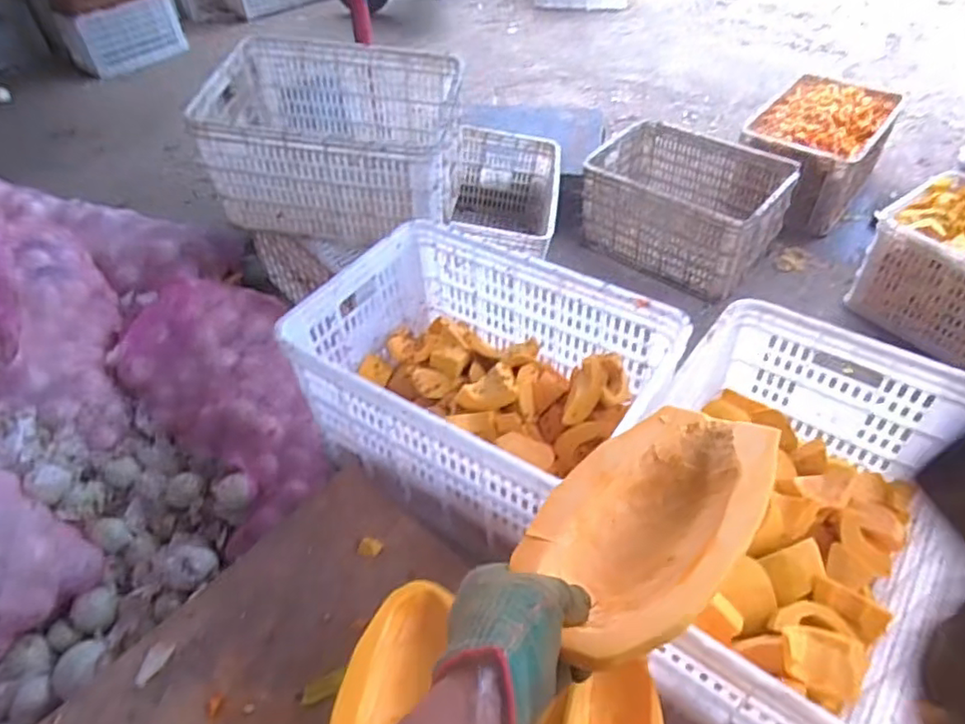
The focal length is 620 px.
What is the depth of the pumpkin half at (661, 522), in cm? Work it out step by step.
Endpoints: (753, 423), (574, 667)
Physical span ~ 20.8 cm
Apparent span = sqrt((753 - 574)**2 + (667 - 423)**2) = 303 px
Depth = focal length * physical span / apparent span = 620 * 20.8 / 303 = 42.6 cm
